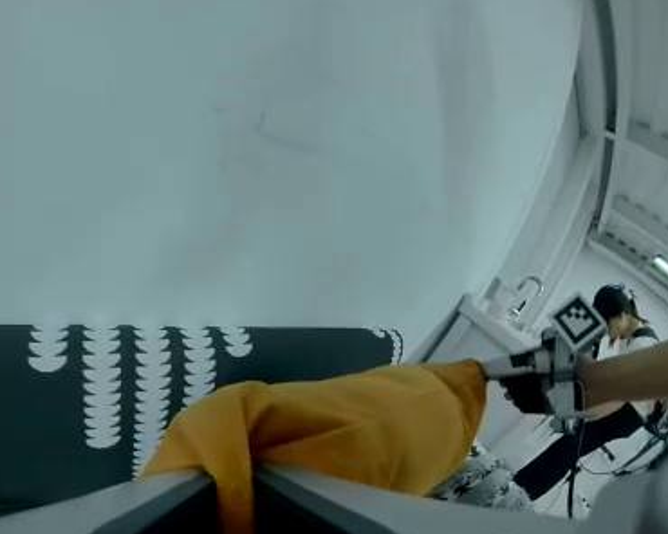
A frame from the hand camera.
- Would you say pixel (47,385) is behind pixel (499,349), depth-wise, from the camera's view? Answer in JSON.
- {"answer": false}
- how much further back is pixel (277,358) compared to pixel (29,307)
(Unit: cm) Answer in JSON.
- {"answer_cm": 26.1}
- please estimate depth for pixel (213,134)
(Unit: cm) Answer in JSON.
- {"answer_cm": 30.1}
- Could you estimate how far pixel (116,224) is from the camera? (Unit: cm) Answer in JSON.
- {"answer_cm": 25.2}
